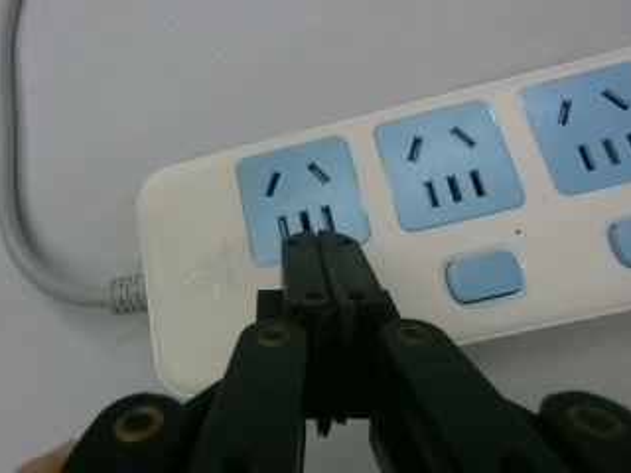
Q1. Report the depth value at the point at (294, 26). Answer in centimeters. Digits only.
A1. 18

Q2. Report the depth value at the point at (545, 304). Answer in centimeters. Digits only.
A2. 11

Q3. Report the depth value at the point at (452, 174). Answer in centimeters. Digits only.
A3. 12

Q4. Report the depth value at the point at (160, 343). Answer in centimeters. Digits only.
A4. 12

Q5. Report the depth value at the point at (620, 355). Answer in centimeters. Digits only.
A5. 14

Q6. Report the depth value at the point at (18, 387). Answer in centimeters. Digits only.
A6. 14

